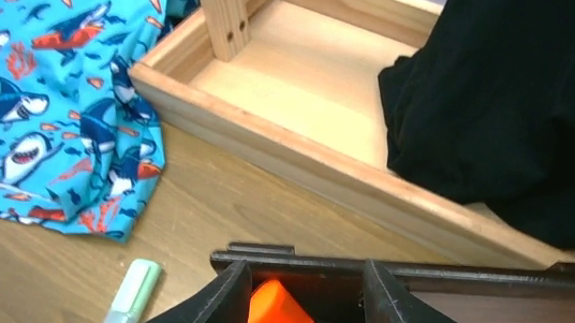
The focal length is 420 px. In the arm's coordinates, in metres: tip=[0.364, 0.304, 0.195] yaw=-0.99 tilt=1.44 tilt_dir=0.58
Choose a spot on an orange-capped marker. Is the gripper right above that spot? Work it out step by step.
Orange-capped marker: at (278, 322)
Where the gripper would land: (308, 307)
Error right in the image ~ -0.012 m
Error up in the image ~ -0.009 m
Image right, in the arm's axes = (cos(yaw), sin(yaw)) = (cos(-0.99), sin(-0.99)) = (0.549, -0.836)
Image up, in the arm's axes = (-sin(yaw), cos(yaw)) = (0.836, 0.549)
Move = error right * image right + error up * image up = -0.012 * (0.549, -0.836) + (-0.009) * (0.836, 0.549) = (-0.014, 0.005) m
Target = tip + move = (0.364, 0.304) + (-0.014, 0.005) = (0.350, 0.309) m
Distance to move = sqrt((-0.014)**2 + 0.005**2) = 0.015 m
Lined up (within 0.02 m)? 0.015 < 0.02, so yes
